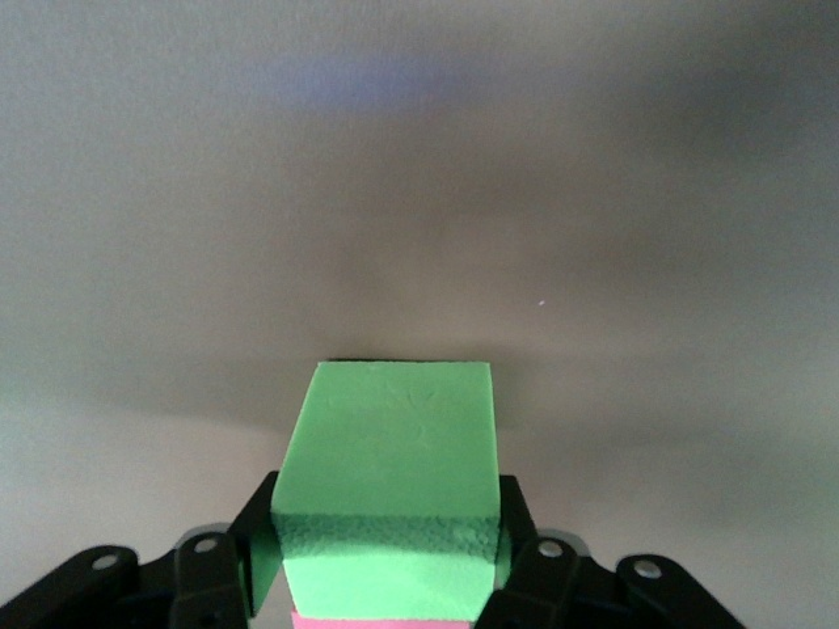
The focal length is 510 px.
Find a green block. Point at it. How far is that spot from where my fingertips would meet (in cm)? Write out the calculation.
Where the fingertips would meet: pixel (391, 512), depth ≈ 16.4 cm
Green block: pixel (386, 505), depth ≈ 13.0 cm
Forward = object depth - fingertip depth = 13.0 - 16.4 = -3.4 cm
Right of the fingertips ≈ 0.1 cm
Down from the fingertips ≈ -1.5 cm
Distance = sqrt(forward^2 + right^2 + down^2) = sqrt((-3.4)^2 + 0.1^2 + (-1.5)^2) = 3.7 cm
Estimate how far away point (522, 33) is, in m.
0.110
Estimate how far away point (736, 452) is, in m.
0.185
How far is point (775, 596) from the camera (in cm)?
24.3
